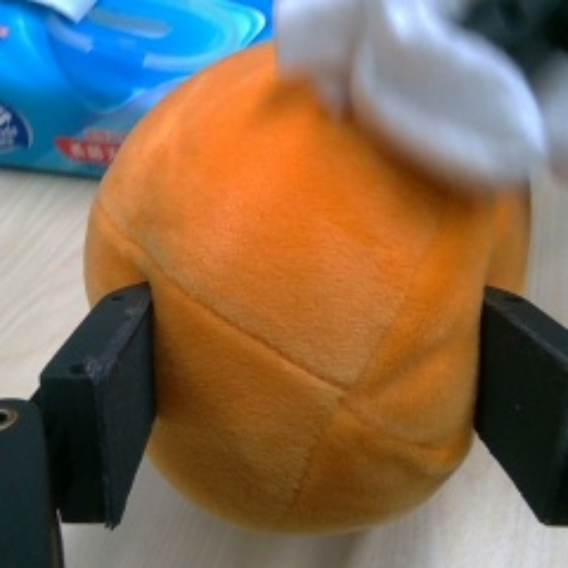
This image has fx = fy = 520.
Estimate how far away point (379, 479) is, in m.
0.082
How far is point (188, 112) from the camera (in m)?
0.085
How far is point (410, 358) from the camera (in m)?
0.077
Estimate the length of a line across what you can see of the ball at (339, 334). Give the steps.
True size ≈ 7.7 cm
Opposite edges: (97, 193), (471, 412)
Size in pixels = √((471 − 97)² + (412 − 193)²) = 433 px
